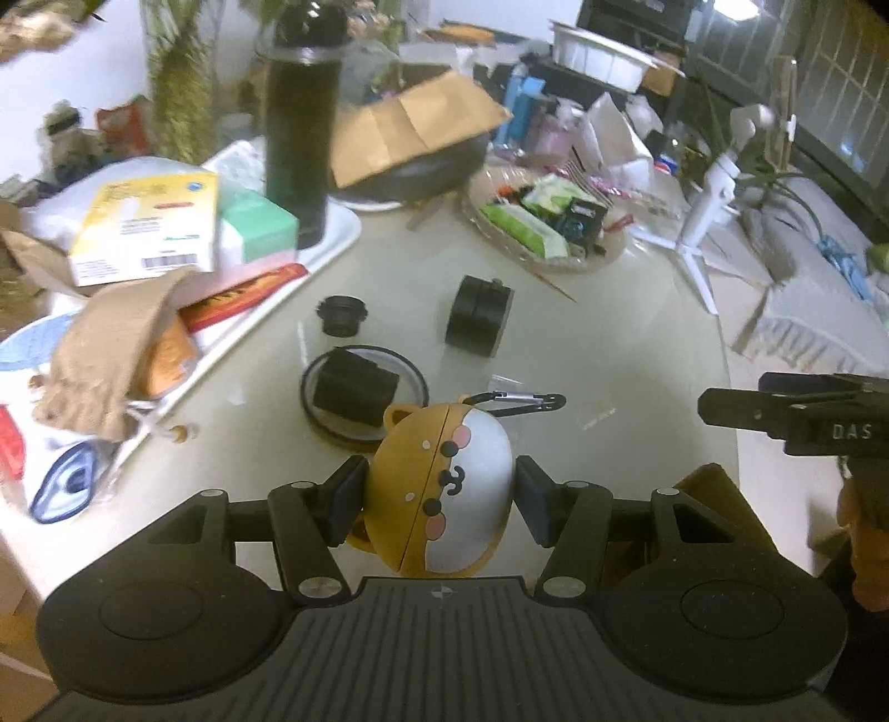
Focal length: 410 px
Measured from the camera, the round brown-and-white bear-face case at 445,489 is 12 cm away.
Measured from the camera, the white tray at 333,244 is 38 cm away.
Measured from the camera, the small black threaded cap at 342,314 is 30 cm away.
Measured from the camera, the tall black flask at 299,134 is 30 cm away.
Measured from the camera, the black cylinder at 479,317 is 30 cm away.
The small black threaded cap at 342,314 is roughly 4 cm across.
